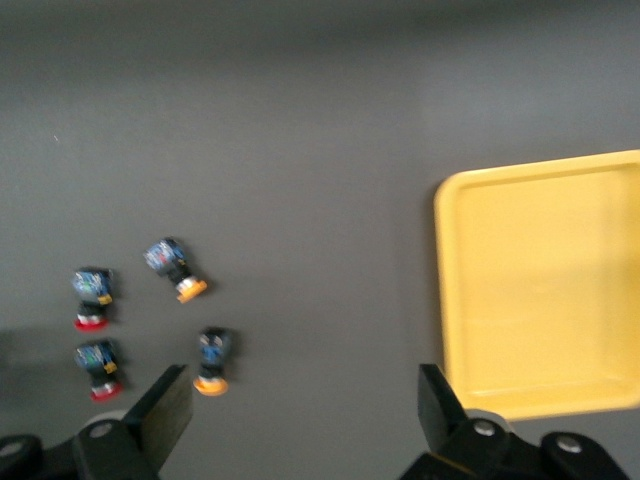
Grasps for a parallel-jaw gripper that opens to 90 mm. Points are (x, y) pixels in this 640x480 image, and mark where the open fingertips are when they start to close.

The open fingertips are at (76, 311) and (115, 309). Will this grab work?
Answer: Yes

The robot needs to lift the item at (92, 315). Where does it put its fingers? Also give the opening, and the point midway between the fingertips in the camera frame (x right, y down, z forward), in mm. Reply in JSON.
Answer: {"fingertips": [[74, 305], [120, 310]], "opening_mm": 63, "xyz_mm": [-304, 90, 519]}

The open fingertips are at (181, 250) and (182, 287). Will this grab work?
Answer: No

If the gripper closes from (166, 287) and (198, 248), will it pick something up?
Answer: Yes

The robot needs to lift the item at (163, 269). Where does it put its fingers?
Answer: [[153, 243], [200, 294]]

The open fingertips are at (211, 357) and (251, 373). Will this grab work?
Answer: No

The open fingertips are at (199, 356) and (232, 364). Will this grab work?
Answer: Yes

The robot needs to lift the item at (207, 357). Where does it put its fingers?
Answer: [[197, 354], [235, 358]]

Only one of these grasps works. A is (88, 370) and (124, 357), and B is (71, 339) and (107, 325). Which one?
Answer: A

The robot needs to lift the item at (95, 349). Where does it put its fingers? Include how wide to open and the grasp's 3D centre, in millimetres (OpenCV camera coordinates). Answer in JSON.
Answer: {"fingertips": [[73, 336], [130, 358]], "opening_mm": 83, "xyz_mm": [-306, 147, 531]}

